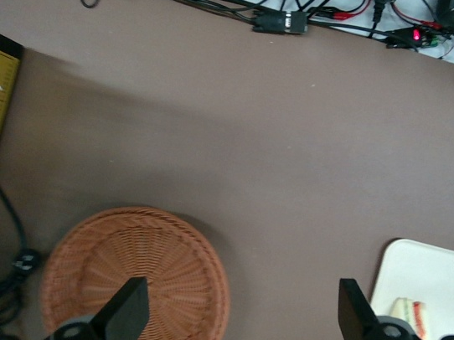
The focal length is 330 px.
**Question:** what's the side-to-side gap from the fingers to the basket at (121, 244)
Tell me briefly.
**Answer:** About 23.4 cm left, I think.

**Question:** would 50 cm of forward travel leave the gripper short of the basket
**Answer:** no

